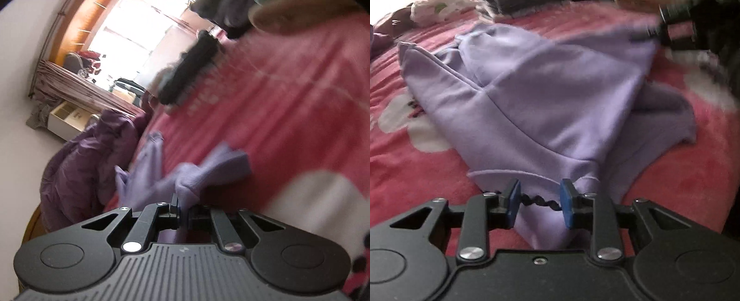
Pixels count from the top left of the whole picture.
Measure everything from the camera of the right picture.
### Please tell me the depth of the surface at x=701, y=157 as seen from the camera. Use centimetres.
18.7 centimetres

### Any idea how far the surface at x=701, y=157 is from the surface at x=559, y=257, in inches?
7.3 inches

